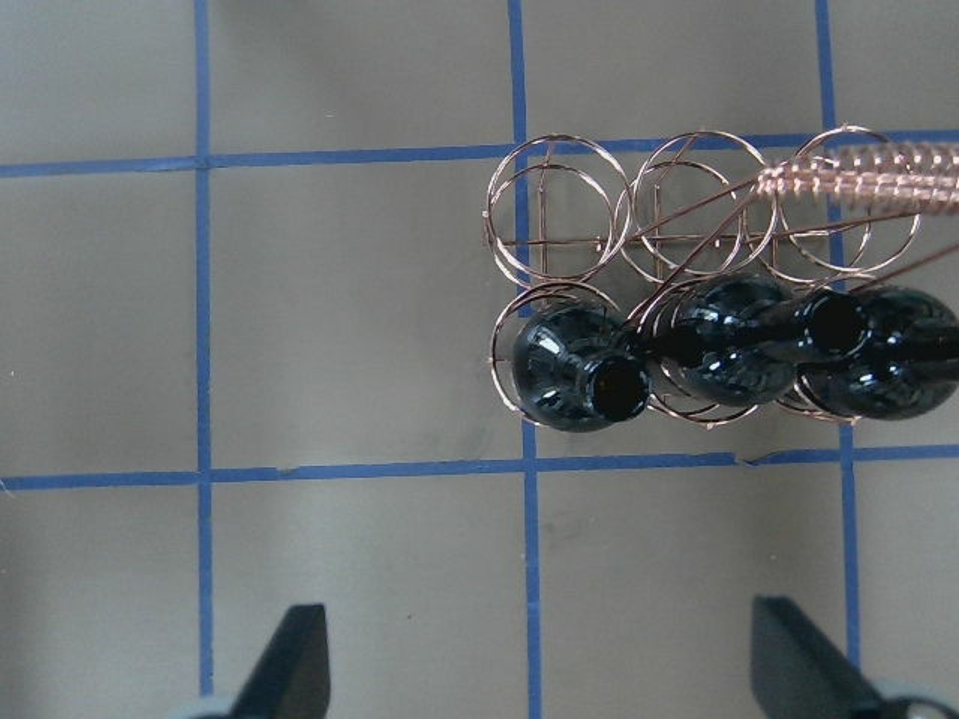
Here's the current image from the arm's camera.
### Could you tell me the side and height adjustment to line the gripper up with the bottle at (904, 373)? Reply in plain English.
19.6 cm right and 3.0 cm up, roughly.

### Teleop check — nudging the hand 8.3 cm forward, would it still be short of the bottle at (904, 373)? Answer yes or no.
yes

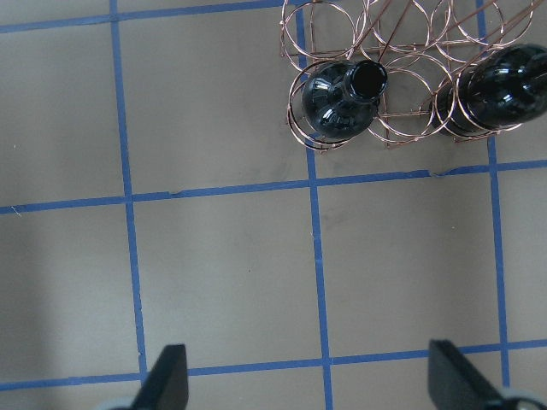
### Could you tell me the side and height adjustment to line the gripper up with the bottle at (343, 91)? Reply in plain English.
3.8 cm right and 12.6 cm up, roughly.

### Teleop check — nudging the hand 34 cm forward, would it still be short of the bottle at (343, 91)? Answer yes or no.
no

